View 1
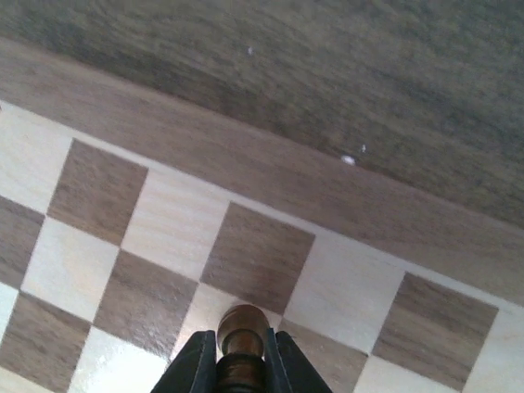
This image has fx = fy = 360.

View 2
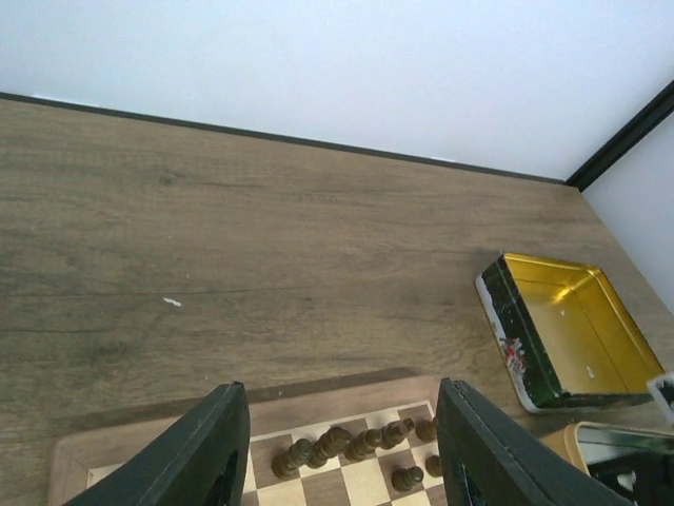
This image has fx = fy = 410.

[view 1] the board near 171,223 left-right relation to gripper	left
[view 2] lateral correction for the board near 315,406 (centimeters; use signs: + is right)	-2
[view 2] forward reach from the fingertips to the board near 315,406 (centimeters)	16
